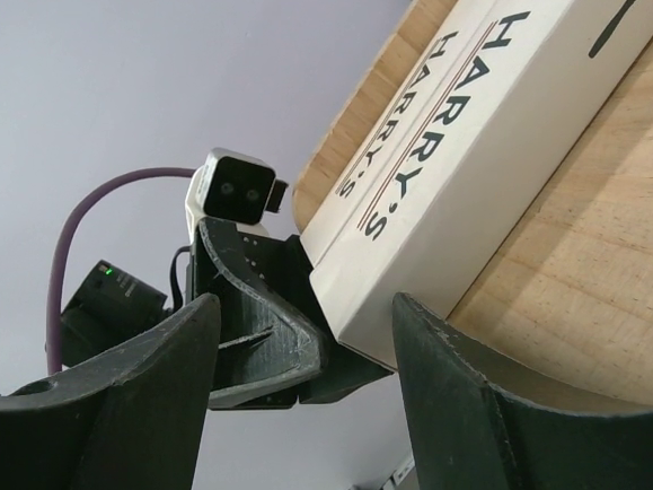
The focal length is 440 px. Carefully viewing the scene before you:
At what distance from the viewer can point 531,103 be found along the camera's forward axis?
138 millimetres

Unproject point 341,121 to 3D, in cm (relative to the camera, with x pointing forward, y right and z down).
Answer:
(25.0, 0.8, -7.0)

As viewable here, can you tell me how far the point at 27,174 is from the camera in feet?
1.880

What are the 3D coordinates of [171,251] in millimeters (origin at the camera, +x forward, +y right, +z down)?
(639, -225, 9)

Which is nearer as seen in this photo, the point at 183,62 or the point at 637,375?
the point at 637,375

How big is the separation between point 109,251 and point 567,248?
62.1 cm

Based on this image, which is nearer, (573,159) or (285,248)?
(573,159)

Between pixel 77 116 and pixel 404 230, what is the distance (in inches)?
22.44

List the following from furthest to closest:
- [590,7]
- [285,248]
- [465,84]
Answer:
[285,248] → [465,84] → [590,7]

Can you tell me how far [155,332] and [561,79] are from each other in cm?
13.9

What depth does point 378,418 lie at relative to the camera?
80.2 cm

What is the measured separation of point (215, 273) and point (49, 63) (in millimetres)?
493

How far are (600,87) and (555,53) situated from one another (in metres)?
0.020

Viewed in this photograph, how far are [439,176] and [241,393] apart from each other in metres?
0.119

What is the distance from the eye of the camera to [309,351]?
0.544 ft

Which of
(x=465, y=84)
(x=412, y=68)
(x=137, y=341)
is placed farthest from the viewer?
(x=412, y=68)

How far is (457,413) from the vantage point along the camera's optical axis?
3.31 inches

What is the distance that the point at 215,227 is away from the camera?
0.781ft

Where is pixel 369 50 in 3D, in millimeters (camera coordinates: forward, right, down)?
(606, 59, -268)

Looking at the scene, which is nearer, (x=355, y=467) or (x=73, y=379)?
(x=73, y=379)

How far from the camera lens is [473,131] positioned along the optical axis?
14.1 centimetres

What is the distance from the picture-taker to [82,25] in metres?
0.534

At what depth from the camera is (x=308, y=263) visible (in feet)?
0.818
